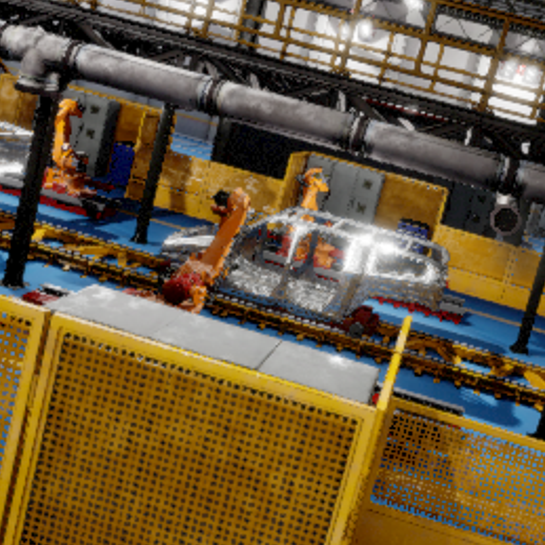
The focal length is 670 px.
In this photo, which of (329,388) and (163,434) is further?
(163,434)

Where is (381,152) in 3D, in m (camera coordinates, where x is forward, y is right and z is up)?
(8.40, 1.42, 1.55)

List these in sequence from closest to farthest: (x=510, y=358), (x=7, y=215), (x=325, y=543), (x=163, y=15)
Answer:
(x=325, y=543) < (x=510, y=358) < (x=7, y=215) < (x=163, y=15)

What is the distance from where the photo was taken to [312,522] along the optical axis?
4116 mm

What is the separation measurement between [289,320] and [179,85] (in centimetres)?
420

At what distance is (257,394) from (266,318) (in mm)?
7369

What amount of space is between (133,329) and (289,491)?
136 cm

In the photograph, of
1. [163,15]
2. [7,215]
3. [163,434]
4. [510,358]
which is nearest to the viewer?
[163,434]

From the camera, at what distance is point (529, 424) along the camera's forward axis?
9.70 m

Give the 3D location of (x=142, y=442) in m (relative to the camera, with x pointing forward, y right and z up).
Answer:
(4.31, -0.71, -0.96)

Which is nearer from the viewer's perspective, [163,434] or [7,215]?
[163,434]

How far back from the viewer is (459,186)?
2151 centimetres

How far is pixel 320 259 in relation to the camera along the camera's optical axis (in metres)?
14.4

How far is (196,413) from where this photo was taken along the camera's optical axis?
4.18 metres

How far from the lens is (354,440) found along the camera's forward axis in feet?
12.9

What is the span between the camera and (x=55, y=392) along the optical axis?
458 centimetres

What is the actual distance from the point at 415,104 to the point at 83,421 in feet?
19.9

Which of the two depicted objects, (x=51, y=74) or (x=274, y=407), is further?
(x=51, y=74)

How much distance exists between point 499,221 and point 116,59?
7304 millimetres

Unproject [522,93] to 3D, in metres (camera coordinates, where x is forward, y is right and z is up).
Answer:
(29.68, 11.88, 8.49)

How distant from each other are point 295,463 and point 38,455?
1.68 metres

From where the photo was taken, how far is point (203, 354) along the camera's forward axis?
4.26m

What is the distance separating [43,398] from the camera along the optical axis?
4399 mm
